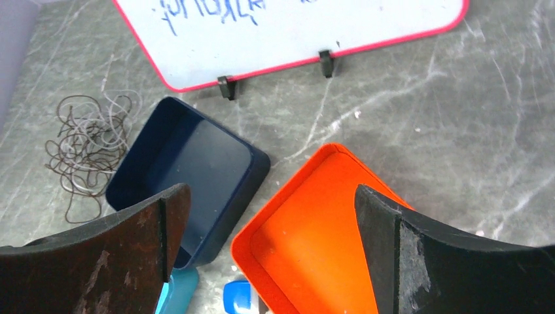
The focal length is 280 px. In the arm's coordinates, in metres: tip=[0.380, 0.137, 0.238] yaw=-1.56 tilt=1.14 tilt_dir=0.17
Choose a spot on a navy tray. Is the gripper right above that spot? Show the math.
Navy tray: pixel (186, 150)
Where the gripper would land: (335, 211)
Gap right in the image ≈ -0.231 m
Gap up in the image ≈ 0.097 m
Image right, in the arm's axes = (cos(yaw), sin(yaw)) = (cos(-1.56), sin(-1.56)) = (0.011, -1.000)
Image up, in the arm's axes = (-sin(yaw), cos(yaw)) = (1.000, 0.011)
Move = gap right × image right + gap up × image up = -0.231 × (0.011, -1.000) + 0.097 × (1.000, 0.011) = (0.094, 0.232) m
Target = tip + move = (0.380, 0.137) + (0.094, 0.232) = (0.474, 0.369) m
Length of the move = √(0.094² + 0.232²) = 0.250 m
Lined up (within 0.02 m)? 0.250 ≥ 0.02, so no
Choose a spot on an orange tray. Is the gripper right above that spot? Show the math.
Orange tray: pixel (297, 252)
Where the gripper would land: (335, 211)
Gap right in the image ≈ -0.052 m
Gap up in the image ≈ -0.050 m
Image right, in the arm's axes = (cos(yaw), sin(yaw)) = (cos(-1.56), sin(-1.56)) = (0.011, -1.000)
Image up, in the arm's axes = (-sin(yaw), cos(yaw)) = (1.000, 0.011)
Move = gap right × image right + gap up × image up = -0.052 × (0.011, -1.000) + (-0.050) × (1.000, 0.011) = (-0.051, 0.051) m
Target = tip + move = (0.380, 0.137) + (-0.051, 0.051) = (0.329, 0.188) m
Length of the move = √((-0.051)² + 0.051²) = 0.072 m
Lined up (within 0.02 m)? 0.072 ≥ 0.02, so no
